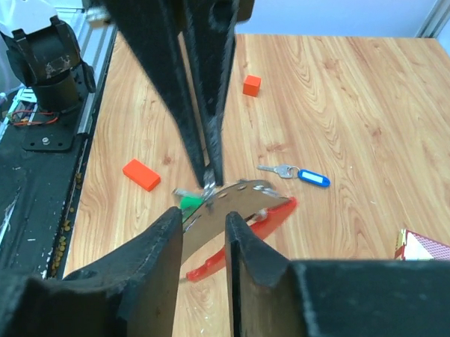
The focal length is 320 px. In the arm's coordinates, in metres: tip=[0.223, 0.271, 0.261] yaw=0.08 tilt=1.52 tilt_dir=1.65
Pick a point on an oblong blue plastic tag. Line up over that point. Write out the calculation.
Oblong blue plastic tag: at (308, 175)
Where the gripper would land: (189, 330)
Gap right in the image ≈ 0.161 m
Gap up in the image ≈ 0.208 m
Image right, in the arm's axes = (cos(yaw), sin(yaw)) = (cos(0.08), sin(0.08)) = (0.997, 0.080)
Image up, in the arm's axes = (-sin(yaw), cos(yaw)) = (-0.080, 0.997)
Move = gap right × image right + gap up × image up = 0.161 × (0.997, 0.080) + 0.208 × (-0.080, 0.997) = (0.144, 0.220) m
Goal = tip + move = (0.223, 0.271) + (0.144, 0.220) = (0.367, 0.491) m
Distance to move = √(0.144² + 0.220²) = 0.263 m
Lined up before the move (within 0.02 m)? 0.263 ≥ 0.02, so no
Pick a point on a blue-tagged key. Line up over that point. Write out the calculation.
Blue-tagged key: at (283, 169)
Where the gripper would land: (189, 330)
Gap right in the image ≈ 0.128 m
Gap up in the image ≈ 0.222 m
Image right, in the arm's axes = (cos(yaw), sin(yaw)) = (cos(0.08), sin(0.08)) = (0.997, 0.080)
Image up, in the arm's axes = (-sin(yaw), cos(yaw)) = (-0.080, 0.997)
Move = gap right × image right + gap up × image up = 0.128 × (0.997, 0.080) + 0.222 × (-0.080, 0.997) = (0.110, 0.232) m
Goal = tip + move = (0.223, 0.271) + (0.110, 0.232) = (0.333, 0.503) m
Distance to move = √(0.110² + 0.232²) = 0.257 m
Lined up before the move (within 0.02 m)? 0.257 ≥ 0.02, so no
